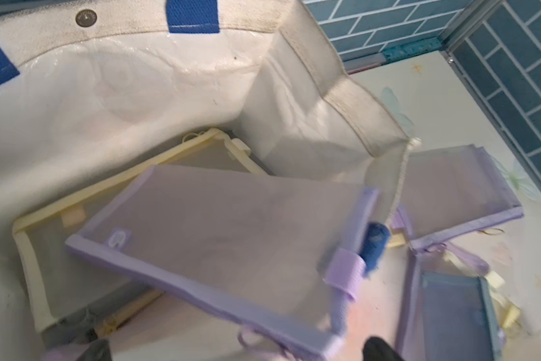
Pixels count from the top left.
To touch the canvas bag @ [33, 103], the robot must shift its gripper 14.5 cm to the left, 1.6 cm up and 16.0 cm forward.
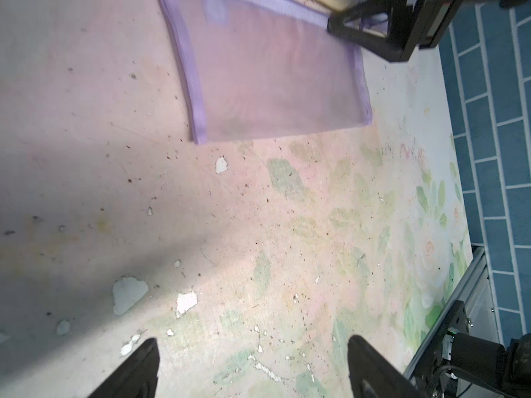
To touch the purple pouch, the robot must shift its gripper 1.9 cm to the right, 9.8 cm up and 16.0 cm forward.
